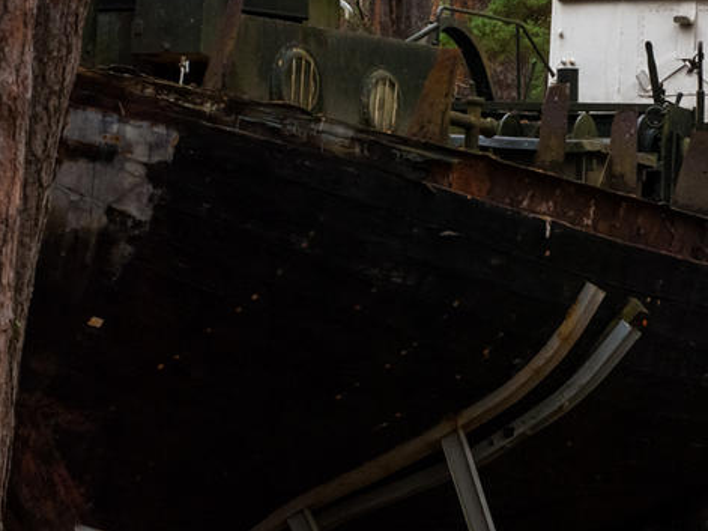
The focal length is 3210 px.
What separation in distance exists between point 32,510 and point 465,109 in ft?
9.64

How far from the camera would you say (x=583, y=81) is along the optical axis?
2145cm

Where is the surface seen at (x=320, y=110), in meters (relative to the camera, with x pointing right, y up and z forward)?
(-0.13, 0.61, 12.70)

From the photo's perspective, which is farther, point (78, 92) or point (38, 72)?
point (78, 92)

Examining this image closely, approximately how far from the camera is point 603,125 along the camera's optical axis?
18.4 m

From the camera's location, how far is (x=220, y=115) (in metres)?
11.6

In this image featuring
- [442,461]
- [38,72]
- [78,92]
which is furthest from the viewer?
[442,461]

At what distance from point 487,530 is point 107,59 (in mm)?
2395

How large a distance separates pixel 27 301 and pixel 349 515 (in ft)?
15.3

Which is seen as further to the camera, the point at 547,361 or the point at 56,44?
the point at 547,361

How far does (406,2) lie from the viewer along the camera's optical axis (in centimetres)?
4221

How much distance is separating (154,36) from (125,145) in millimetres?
526

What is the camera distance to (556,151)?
1324 centimetres

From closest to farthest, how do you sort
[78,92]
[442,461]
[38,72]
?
[38,72]
[78,92]
[442,461]

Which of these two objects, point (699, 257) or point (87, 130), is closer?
point (87, 130)

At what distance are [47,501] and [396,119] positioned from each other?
7.10 feet

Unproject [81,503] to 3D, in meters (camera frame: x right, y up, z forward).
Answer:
(-1.05, -0.92, 12.46)

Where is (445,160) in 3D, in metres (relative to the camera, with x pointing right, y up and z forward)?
(0.35, 0.41, 12.41)

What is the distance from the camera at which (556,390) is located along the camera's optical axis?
13.7 meters

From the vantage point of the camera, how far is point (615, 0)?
21.1 metres

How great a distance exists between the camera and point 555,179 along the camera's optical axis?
13.1 meters

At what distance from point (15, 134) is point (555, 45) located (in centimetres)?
1374

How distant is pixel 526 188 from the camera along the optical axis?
12.9 metres
